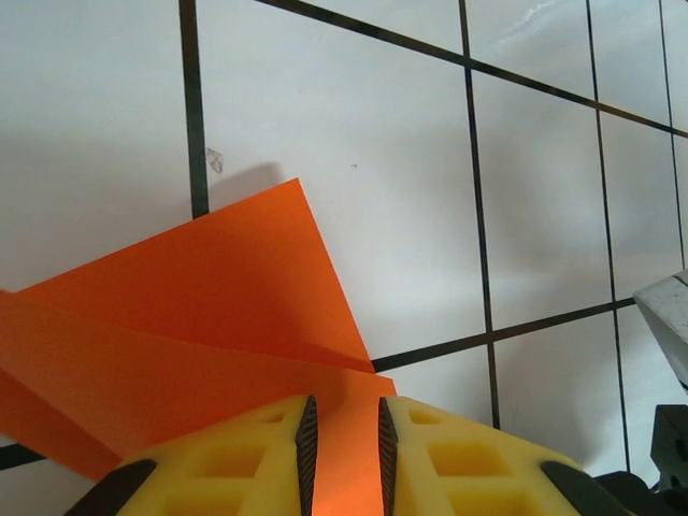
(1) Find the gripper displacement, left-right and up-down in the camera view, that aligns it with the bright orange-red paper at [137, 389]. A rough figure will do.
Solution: left by 4 cm / up by 1 cm
